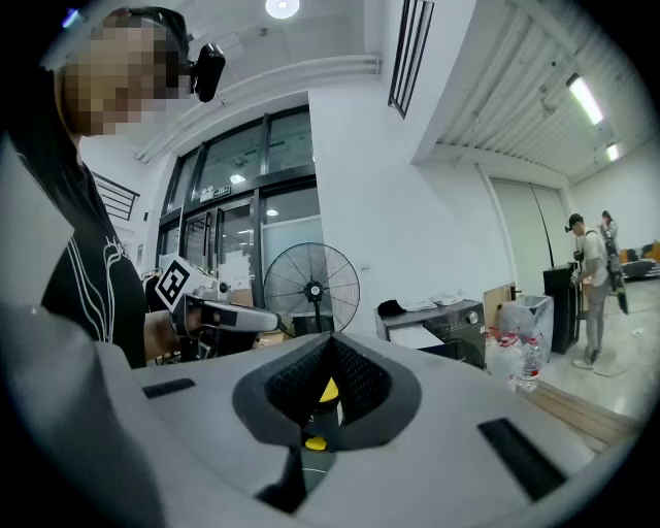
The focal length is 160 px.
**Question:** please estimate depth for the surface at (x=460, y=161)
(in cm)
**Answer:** 167.0 centimeters

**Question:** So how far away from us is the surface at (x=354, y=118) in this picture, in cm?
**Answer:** 191.7 centimeters

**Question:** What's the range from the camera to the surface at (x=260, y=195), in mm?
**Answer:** 2209 millimeters

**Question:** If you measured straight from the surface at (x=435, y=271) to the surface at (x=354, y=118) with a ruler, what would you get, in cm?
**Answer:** 249.5 centimeters

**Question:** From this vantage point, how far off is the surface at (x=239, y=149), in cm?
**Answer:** 253.9 centimeters

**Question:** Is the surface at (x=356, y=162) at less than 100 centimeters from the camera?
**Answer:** no

